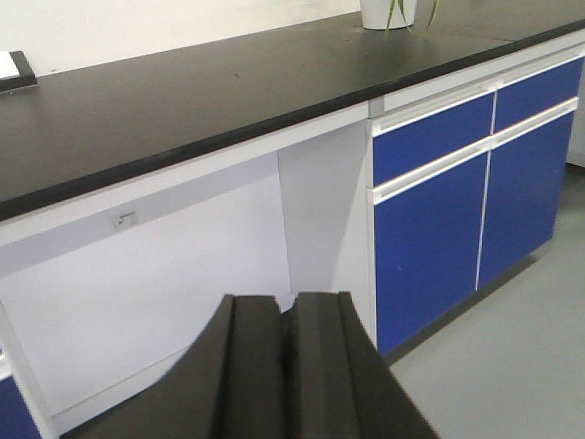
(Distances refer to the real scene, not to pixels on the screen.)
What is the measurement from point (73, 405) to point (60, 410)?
2.9 centimetres

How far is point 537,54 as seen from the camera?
1157mm

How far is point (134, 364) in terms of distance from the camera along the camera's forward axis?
1264mm

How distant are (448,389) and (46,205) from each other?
3.326ft

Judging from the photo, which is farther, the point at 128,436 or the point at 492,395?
the point at 492,395

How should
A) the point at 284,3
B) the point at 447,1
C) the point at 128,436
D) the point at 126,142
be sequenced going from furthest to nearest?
the point at 447,1 → the point at 284,3 → the point at 126,142 → the point at 128,436

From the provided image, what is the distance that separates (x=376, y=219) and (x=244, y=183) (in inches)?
14.73

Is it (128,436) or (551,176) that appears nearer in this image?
(128,436)

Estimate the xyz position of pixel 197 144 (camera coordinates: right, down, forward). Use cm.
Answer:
(-14.3, -11.3, 73.5)

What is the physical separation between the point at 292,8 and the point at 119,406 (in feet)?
4.113

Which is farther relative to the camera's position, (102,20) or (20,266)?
(102,20)

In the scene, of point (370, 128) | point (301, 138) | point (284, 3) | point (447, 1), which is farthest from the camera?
point (447, 1)

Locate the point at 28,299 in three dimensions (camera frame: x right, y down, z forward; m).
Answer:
(-0.557, 0.168, 1.046)

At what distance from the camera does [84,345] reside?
1.164m

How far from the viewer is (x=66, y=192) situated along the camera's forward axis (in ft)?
2.148

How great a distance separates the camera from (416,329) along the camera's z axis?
4.246 feet

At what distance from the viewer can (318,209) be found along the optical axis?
3.943 ft

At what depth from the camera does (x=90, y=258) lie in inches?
42.97

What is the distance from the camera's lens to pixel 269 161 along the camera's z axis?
1.274 m

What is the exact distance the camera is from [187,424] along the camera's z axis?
7.3 cm

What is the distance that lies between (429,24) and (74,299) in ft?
3.727

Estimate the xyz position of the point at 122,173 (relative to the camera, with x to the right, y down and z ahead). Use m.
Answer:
(-0.239, -0.065, 0.688)

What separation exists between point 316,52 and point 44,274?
791 mm
